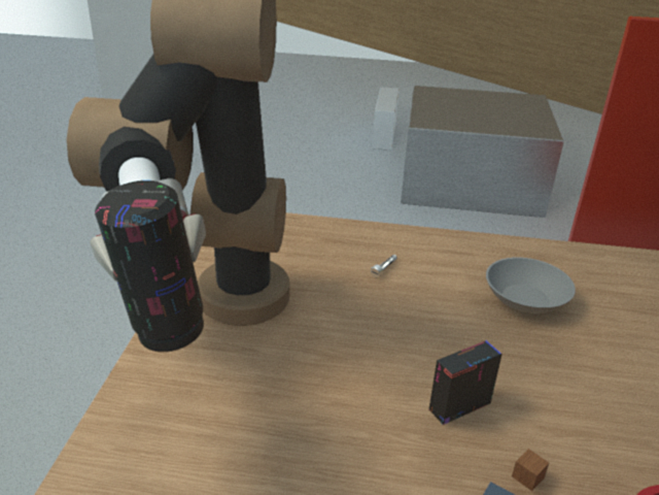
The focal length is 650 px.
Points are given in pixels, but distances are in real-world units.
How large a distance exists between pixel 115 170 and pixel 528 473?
0.54 m

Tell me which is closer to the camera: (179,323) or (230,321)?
(179,323)

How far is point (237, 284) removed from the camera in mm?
909

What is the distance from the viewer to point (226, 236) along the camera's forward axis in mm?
857

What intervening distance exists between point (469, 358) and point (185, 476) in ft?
1.12

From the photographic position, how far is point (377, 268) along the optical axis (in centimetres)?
102.0

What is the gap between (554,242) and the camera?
113.9 centimetres

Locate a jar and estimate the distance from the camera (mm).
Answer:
(152, 263), 515 mm

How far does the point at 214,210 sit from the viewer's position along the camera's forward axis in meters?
0.84

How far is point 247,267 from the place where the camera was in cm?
89.6

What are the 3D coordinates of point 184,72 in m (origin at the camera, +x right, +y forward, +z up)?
(-0.151, 0.677, 0.182)

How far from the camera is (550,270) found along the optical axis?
101.3 centimetres

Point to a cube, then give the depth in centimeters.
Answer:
[530,469], 69.5 centimeters

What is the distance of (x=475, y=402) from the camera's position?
2.584 feet

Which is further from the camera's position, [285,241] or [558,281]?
[285,241]

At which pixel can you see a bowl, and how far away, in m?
(529, 285), 1.020 m

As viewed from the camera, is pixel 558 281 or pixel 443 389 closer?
pixel 443 389

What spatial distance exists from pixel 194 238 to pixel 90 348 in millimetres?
1749

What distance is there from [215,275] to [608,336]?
0.57 meters

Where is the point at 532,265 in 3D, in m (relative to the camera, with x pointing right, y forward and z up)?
(0.318, 1.026, -0.028)

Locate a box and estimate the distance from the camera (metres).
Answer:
(464, 382), 0.753 metres
